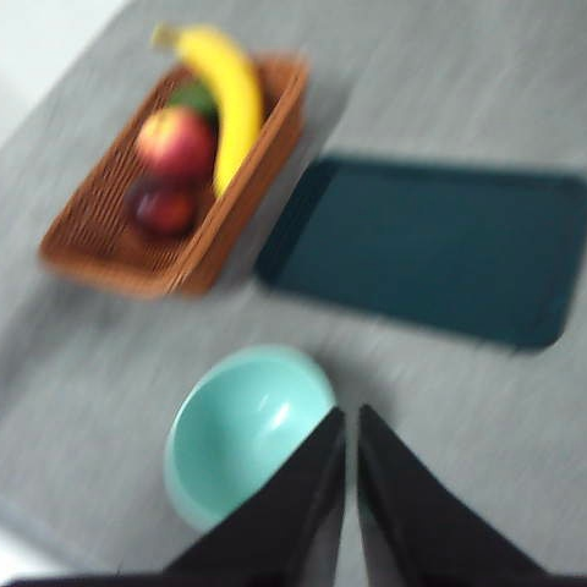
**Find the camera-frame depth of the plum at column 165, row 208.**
Estimated at 518 mm.

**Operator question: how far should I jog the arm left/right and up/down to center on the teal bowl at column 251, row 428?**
Correction is 74 mm to the left and 175 mm down.

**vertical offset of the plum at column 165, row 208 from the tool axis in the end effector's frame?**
For the arm to point straight at the plum at column 165, row 208, its up/down shift in the gripper frame is 42 mm down.

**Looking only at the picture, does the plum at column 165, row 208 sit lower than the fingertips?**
No.

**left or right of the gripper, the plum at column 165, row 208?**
Left, no doubt.

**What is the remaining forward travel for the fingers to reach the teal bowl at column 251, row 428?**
Around 247 mm forward.

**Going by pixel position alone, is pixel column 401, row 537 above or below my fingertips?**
Pixel column 401, row 537 appears below the fingertips in the photo.

